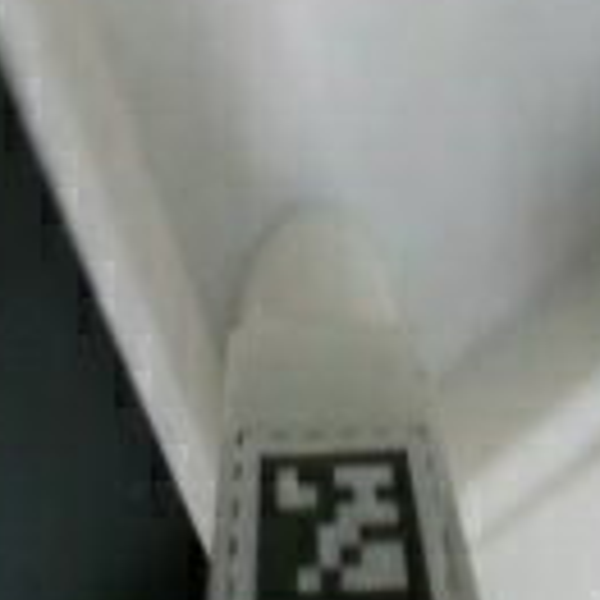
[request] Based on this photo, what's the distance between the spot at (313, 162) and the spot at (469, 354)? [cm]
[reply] Around 4.1 cm.
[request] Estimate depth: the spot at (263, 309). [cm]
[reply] About 13.6 cm.
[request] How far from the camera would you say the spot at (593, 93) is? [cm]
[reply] It's 14.2 cm away.
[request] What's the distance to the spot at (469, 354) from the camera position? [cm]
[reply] About 15.3 cm.
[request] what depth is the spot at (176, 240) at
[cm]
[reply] It's about 14.7 cm away.
